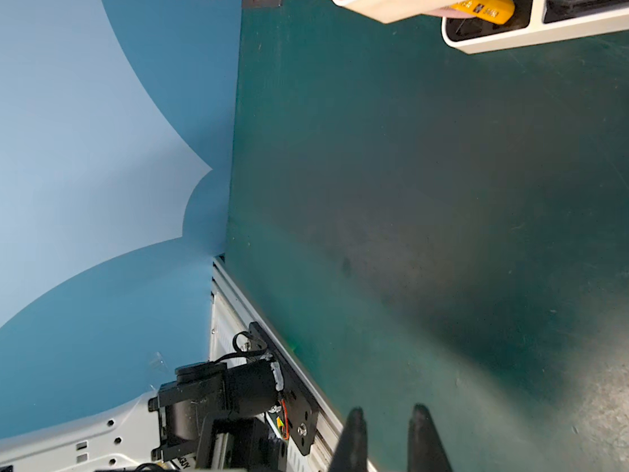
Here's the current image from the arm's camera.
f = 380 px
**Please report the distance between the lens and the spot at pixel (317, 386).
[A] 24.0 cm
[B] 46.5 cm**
[B] 46.5 cm

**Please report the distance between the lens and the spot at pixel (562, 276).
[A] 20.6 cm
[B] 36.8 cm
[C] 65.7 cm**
[A] 20.6 cm

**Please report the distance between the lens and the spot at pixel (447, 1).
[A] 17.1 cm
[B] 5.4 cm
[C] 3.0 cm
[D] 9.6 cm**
[A] 17.1 cm

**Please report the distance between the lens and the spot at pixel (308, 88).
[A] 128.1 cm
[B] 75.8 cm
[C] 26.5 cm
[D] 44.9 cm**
[D] 44.9 cm

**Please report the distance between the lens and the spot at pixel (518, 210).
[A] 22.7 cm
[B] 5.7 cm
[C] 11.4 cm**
[A] 22.7 cm

